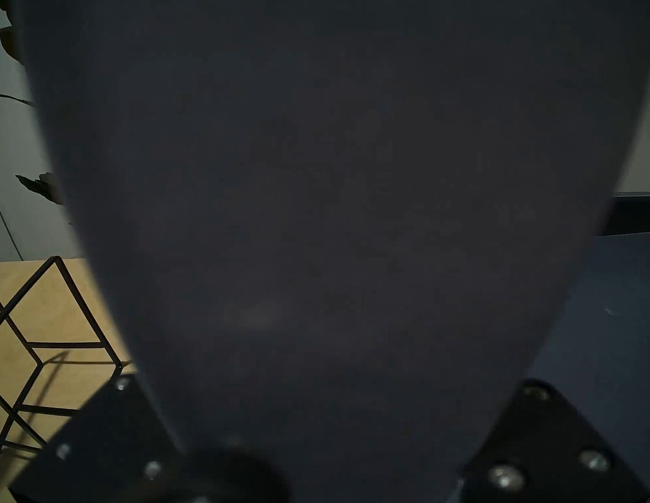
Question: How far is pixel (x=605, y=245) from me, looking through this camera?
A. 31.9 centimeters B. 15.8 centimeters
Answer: A.

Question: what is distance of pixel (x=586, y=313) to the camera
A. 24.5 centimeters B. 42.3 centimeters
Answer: A.

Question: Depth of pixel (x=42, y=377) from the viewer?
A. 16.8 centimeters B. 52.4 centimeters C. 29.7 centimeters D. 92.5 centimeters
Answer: C.

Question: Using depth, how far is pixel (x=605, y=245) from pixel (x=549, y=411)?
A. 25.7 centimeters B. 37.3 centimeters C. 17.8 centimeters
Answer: B.

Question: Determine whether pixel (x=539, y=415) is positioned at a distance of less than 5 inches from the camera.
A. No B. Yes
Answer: B.

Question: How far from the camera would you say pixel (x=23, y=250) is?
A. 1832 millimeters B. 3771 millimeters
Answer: A.

